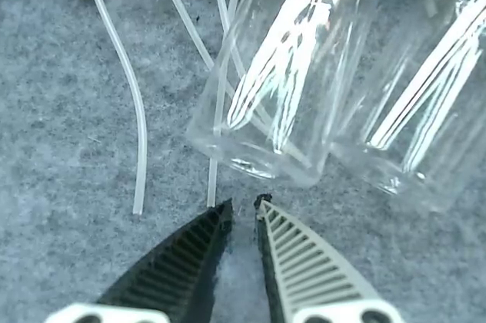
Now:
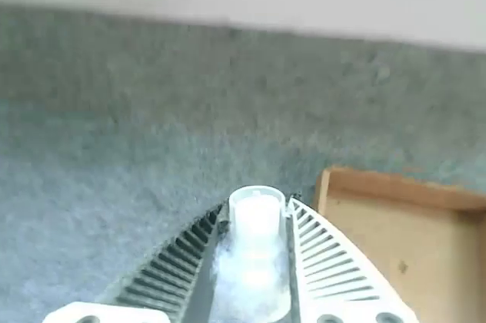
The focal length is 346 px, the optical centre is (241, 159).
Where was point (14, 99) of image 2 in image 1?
out of view
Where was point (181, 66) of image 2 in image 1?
out of view
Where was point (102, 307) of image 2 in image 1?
on the gripper
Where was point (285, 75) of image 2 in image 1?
out of view
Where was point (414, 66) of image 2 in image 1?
out of view
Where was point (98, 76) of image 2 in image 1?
out of view
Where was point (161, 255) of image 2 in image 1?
on the gripper
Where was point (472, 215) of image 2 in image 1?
out of view
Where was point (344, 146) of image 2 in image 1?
out of view
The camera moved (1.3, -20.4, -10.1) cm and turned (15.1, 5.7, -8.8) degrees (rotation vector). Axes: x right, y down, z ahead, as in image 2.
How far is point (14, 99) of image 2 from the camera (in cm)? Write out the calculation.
Match in image 1: out of view, so can't triangulate
Depth by eye ~ 32.2 cm
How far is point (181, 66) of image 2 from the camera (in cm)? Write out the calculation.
Match in image 1: out of view, so can't triangulate
Depth by eye ~ 33.5 cm
